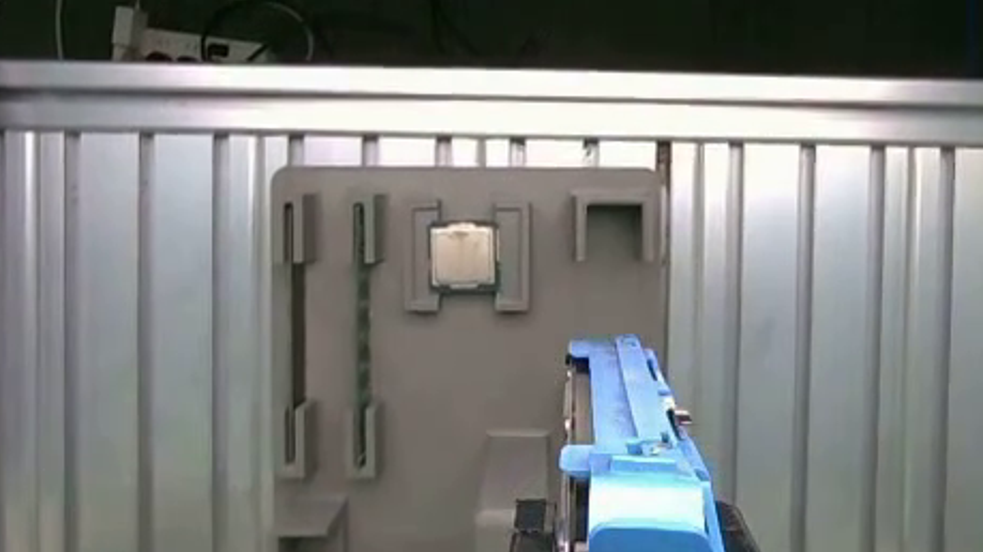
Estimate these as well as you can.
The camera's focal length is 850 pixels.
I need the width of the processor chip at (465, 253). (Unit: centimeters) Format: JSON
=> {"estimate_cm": 3.4}
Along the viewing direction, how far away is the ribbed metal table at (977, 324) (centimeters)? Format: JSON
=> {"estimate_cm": 47.5}
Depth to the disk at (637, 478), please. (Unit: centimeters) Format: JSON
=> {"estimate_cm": 13.5}
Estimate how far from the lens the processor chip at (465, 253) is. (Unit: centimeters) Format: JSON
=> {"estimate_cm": 43.9}
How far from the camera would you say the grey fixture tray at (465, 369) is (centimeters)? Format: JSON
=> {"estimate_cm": 45.2}
